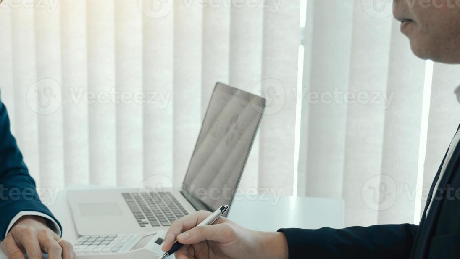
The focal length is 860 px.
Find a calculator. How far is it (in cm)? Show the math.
Location: (121, 249)
Opposite edges: (74, 250), (160, 247)
Span in the image = √((160 - 74)² + (250 - 247)²) = 86 px
Physical span ≈ 11.9 cm
Depth = focal length · physical span / span in the image = 860 · 11.9 / 86 = 119.0 cm
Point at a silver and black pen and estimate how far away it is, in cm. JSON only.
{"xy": [203, 223], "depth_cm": 110.6}
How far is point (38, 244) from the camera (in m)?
1.170
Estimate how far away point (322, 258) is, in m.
1.112
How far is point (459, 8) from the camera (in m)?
0.965
